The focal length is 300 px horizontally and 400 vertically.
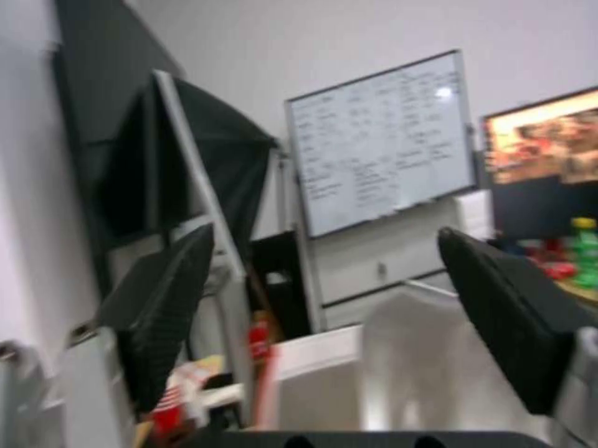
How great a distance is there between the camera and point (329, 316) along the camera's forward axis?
112.05 inches

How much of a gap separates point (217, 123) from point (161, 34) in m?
1.747

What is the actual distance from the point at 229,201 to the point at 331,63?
1.723 metres

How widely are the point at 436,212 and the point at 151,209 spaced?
2530 mm

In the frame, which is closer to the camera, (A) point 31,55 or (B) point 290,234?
(A) point 31,55

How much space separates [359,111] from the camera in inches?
98.46

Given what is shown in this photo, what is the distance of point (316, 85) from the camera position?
256.6cm

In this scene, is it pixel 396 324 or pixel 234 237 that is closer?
pixel 396 324

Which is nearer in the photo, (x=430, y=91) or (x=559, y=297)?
(x=559, y=297)

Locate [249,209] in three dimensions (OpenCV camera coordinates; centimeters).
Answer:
(-21.4, -5.2, 128.7)

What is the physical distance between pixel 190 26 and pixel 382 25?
5.304ft

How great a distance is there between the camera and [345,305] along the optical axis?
2.841 metres

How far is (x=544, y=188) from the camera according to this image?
1.046 m

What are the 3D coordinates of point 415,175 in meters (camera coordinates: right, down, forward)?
(0.991, -0.323, 2.562)

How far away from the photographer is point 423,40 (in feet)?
8.340

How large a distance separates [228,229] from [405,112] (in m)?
1.889

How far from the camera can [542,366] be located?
0.253 ft

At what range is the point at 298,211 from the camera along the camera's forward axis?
2.712 m

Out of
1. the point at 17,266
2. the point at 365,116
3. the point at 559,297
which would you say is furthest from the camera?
the point at 365,116

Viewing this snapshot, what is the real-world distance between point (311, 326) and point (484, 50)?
7.764 ft

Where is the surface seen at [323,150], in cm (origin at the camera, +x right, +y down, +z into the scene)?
(20.0, -46.7, 251.2)

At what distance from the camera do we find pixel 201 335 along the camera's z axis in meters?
1.739

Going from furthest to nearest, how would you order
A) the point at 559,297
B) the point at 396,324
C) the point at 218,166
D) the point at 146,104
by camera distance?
the point at 218,166 → the point at 146,104 → the point at 396,324 → the point at 559,297
